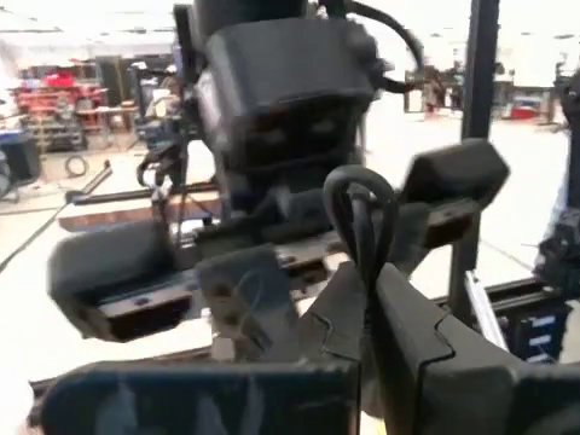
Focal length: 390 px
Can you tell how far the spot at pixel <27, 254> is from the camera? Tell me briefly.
Somewhere near 3.50 m.
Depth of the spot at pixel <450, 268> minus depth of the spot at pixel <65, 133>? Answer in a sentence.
Depth difference is -4.37 m.
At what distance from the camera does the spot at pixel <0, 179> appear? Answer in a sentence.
The camera is 5.03 m from the spot at pixel <0, 179>.
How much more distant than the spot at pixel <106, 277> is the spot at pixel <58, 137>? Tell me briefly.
About 4.88 m.
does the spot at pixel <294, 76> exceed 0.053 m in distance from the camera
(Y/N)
Y.
